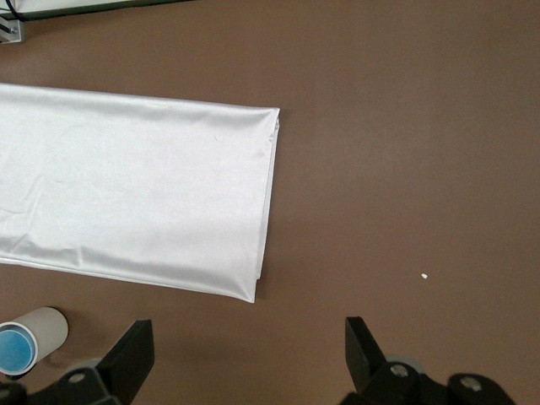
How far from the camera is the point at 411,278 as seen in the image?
0.575m

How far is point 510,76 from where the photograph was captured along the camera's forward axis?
544 millimetres

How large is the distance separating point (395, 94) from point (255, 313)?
466 millimetres

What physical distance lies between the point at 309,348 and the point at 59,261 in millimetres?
507

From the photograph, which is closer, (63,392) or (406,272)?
(63,392)

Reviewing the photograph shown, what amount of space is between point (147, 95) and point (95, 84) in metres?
0.106

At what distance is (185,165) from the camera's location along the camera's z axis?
0.603 metres

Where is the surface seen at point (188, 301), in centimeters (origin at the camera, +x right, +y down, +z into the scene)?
(-15.8, 18.5, 61.8)

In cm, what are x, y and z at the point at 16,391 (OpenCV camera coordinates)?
(-7.5, 5.5, 9.6)

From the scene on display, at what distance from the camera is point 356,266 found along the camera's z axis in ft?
1.915

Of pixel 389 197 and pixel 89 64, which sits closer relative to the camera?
pixel 389 197

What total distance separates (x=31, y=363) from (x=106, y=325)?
128 mm

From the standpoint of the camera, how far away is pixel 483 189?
556 mm

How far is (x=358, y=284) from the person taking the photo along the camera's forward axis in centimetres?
58.5

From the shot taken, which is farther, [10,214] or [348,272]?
[10,214]

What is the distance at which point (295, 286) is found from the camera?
23.48 inches

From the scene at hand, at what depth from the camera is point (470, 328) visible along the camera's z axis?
0.568 metres
